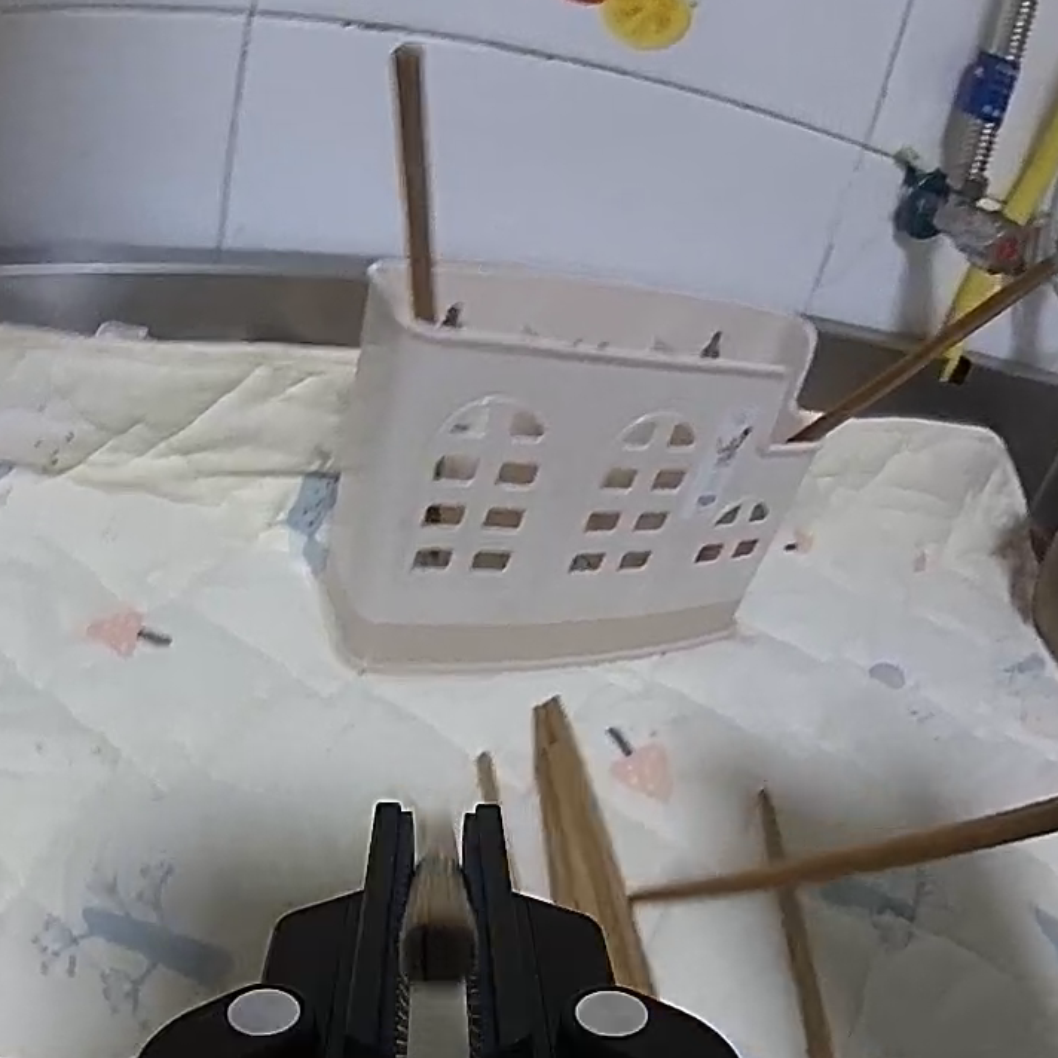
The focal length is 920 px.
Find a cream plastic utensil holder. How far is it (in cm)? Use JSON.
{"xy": [559, 482], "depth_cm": 31.9}
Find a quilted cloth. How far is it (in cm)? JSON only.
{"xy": [30, 730], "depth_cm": 29.5}
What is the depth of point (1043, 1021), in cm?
27.1
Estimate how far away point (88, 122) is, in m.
0.325
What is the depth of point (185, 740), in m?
0.309
